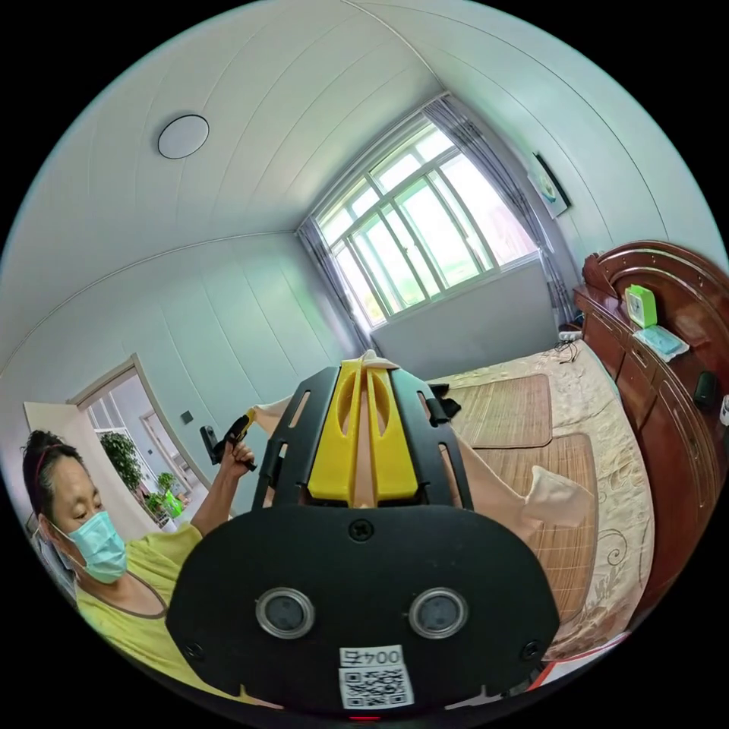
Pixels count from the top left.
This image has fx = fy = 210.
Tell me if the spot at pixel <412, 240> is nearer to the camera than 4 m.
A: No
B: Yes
B: Yes

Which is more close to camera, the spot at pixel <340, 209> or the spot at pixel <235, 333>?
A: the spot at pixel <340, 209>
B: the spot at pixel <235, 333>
B: the spot at pixel <235, 333>

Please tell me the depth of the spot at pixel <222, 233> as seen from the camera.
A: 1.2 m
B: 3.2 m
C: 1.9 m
C: 1.9 m

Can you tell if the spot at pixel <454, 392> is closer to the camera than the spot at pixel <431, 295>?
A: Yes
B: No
A: Yes

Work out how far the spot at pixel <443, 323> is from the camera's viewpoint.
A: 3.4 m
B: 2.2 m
B: 2.2 m

